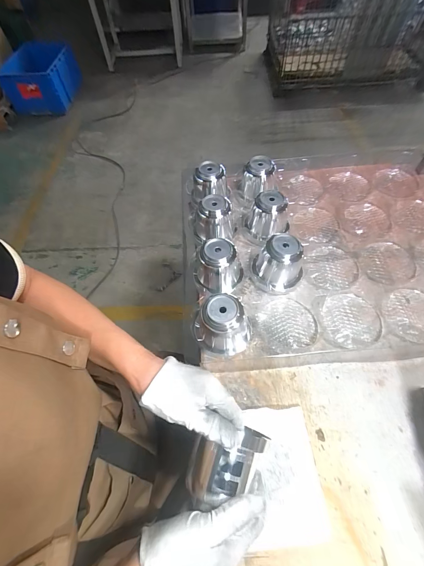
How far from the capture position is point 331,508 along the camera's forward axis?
32.6 cm

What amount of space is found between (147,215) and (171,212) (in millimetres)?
169

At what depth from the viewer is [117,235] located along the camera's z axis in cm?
158.7

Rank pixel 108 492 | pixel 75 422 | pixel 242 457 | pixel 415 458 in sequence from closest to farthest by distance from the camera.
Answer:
pixel 75 422 < pixel 242 457 < pixel 108 492 < pixel 415 458

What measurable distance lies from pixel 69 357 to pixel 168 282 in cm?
109.4

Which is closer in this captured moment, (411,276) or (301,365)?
(301,365)

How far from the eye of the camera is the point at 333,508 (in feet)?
1.070

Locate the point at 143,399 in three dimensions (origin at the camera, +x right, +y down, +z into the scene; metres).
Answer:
(-0.068, 0.115, 0.266)

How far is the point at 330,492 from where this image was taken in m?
0.335

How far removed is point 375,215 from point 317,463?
0.486 m

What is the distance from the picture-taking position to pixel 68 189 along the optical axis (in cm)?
189.4

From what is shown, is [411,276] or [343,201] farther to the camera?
[343,201]

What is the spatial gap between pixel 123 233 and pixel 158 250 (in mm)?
315

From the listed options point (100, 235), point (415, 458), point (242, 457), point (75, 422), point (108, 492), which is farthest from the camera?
point (100, 235)

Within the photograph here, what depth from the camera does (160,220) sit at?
5.324 ft

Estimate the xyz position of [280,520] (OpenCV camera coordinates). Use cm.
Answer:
(8.2, 28.3, 32.1)

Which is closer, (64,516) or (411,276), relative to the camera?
(64,516)

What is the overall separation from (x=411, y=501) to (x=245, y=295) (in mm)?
341

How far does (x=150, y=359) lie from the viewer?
292mm

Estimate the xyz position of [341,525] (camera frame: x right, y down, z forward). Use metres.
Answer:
(0.153, 0.285, 0.317)

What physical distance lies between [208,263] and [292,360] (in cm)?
20.0

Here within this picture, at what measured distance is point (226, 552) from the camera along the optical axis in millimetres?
242

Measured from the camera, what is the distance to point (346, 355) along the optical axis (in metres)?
0.419
